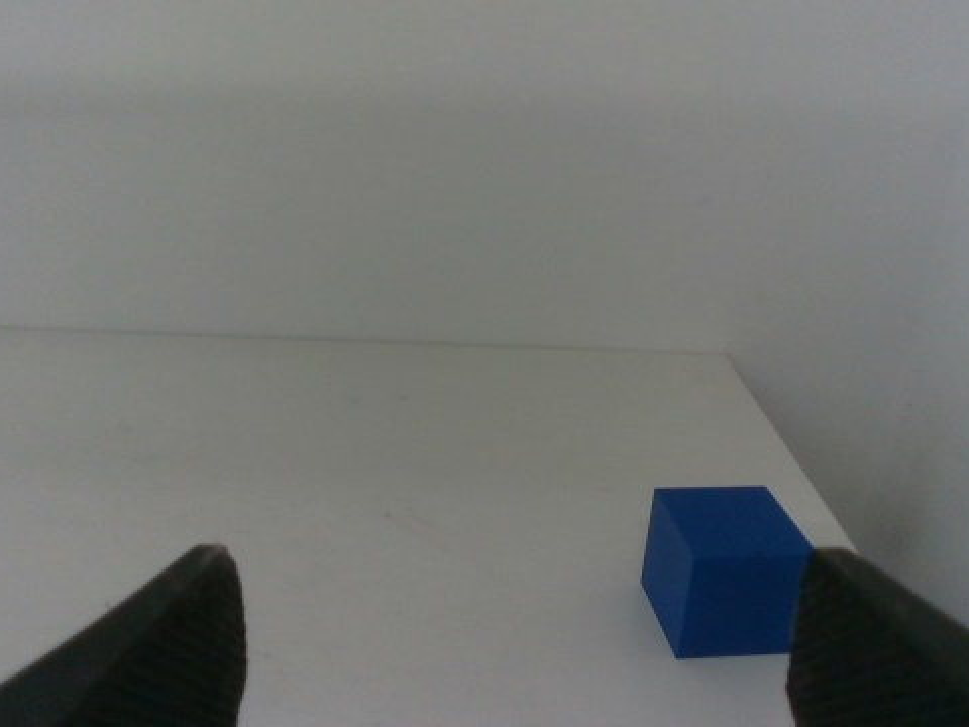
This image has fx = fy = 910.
Relative to the hand, does the blue cube at 725,570 fall on the left or right? Answer: Right
Tell me whether the jaws would still fall short of the blue cube at 725,570 once pushed 35 cm along their axis. Yes or no? Answer: No
